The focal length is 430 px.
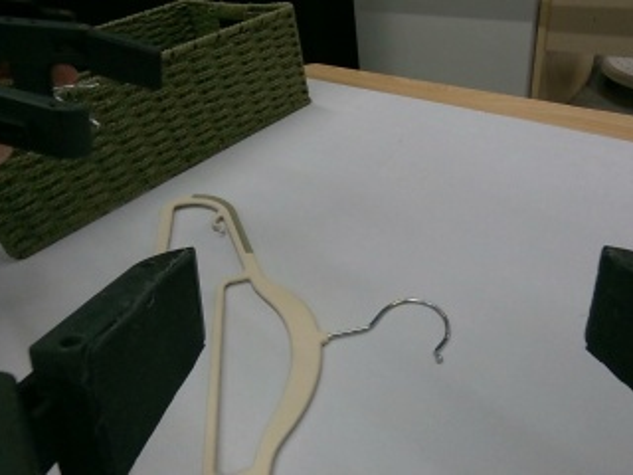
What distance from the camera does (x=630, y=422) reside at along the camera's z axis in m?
0.196

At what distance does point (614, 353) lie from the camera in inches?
3.23

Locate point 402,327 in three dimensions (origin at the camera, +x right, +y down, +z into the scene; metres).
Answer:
(0.055, 0.057, 0.270)

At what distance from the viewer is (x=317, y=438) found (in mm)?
227

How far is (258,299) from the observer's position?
317 millimetres

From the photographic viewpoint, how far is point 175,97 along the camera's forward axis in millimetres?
453

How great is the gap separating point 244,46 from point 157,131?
0.136 metres

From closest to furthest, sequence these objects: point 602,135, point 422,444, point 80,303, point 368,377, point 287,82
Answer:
1. point 422,444
2. point 368,377
3. point 80,303
4. point 602,135
5. point 287,82

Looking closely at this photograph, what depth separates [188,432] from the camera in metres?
0.247

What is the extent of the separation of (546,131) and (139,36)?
57.0cm

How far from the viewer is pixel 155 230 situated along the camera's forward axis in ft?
1.352

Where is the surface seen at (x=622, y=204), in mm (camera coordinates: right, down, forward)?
(237, -25, 311)

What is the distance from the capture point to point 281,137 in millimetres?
513

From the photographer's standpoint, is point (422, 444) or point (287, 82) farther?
point (287, 82)

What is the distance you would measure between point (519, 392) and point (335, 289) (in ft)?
0.447

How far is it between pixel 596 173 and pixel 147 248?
395mm

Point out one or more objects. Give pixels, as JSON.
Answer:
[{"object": "hanger", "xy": [295, 327]}]

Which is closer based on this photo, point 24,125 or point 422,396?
point 24,125
